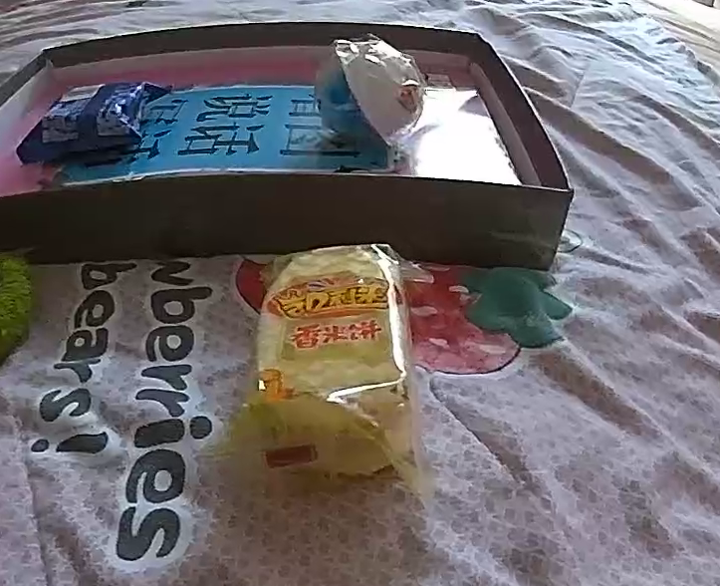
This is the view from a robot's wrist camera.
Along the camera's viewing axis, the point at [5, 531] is 0.127 meters out.
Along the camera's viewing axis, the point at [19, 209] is 0.221 meters out.
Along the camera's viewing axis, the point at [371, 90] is 0.270 meters out.
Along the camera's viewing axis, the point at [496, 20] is 0.498 meters out.
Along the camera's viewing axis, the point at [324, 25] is 0.398 meters out.
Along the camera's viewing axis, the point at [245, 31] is 0.399 meters out.
